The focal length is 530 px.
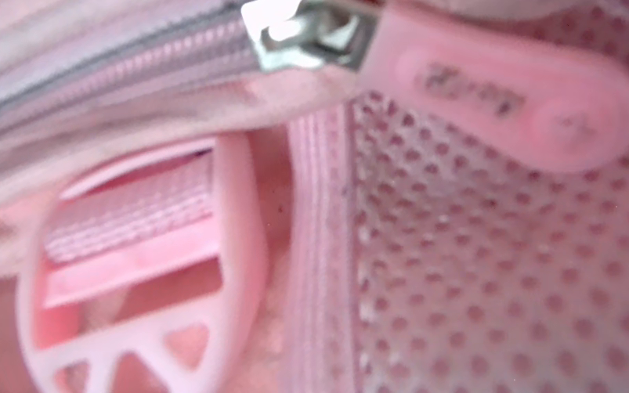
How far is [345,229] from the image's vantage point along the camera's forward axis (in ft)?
0.229

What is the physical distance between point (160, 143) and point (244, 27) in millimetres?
23

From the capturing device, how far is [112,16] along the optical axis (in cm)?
6.4

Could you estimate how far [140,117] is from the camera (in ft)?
0.243

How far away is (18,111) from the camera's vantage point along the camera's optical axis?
0.241 feet

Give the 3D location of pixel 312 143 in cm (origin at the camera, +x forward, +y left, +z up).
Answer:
(7.2, 0.0, 0.7)

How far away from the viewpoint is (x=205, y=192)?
0.239 feet

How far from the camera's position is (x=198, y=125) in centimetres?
7.3

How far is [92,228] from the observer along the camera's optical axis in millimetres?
76

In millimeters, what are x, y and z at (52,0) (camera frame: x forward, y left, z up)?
(66, 34, 24)

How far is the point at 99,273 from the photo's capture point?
7.6 centimetres

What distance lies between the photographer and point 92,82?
0.227 ft

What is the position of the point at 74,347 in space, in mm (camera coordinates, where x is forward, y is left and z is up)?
(76, 34, -20)
